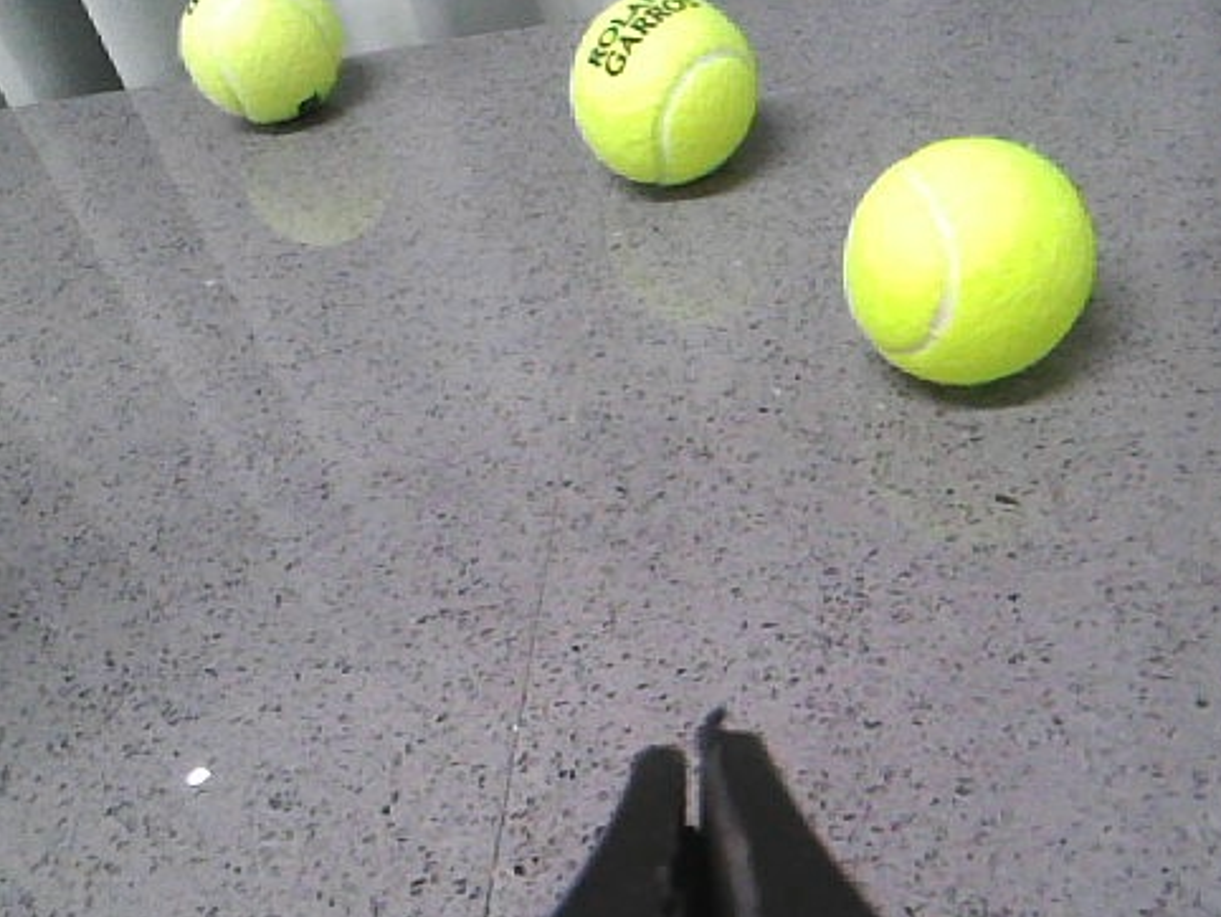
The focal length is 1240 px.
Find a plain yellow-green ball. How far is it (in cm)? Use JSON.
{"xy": [971, 244], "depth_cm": 31.9}
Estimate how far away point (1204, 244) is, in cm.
39.0
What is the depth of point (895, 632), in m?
0.300
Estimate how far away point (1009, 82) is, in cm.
48.5
